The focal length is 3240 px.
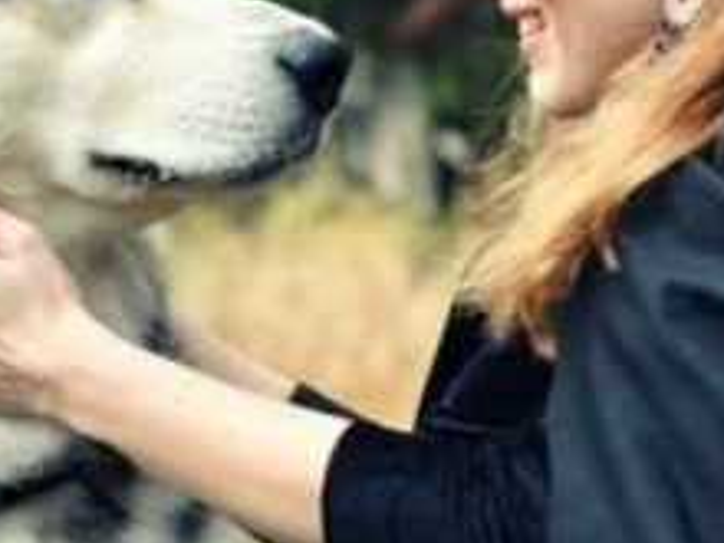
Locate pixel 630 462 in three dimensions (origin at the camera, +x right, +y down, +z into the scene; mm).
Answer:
(258, 184, 3106)

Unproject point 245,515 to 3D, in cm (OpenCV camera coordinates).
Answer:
(-12, 25, 332)

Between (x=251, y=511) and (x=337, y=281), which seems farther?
(x=337, y=281)

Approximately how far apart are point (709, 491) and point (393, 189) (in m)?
13.4

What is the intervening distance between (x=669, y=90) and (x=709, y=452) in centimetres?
39

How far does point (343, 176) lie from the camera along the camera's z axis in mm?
15644

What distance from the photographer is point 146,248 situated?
370cm

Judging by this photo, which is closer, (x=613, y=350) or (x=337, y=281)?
(x=613, y=350)

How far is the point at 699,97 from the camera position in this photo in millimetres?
3215

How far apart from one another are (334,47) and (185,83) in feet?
0.53

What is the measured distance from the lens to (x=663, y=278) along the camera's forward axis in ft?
10.2

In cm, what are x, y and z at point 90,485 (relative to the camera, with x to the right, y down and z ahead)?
(-30, 23, 355)

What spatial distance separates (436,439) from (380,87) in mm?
12094

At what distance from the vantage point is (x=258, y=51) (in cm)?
341

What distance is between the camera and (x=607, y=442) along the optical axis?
3.13 metres

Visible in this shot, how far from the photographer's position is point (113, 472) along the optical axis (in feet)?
11.7

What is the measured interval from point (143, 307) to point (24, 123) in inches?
13.4

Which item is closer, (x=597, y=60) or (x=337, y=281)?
(x=597, y=60)

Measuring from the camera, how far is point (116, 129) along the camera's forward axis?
3.42 m

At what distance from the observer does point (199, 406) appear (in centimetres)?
332

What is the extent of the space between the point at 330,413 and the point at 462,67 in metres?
10.8
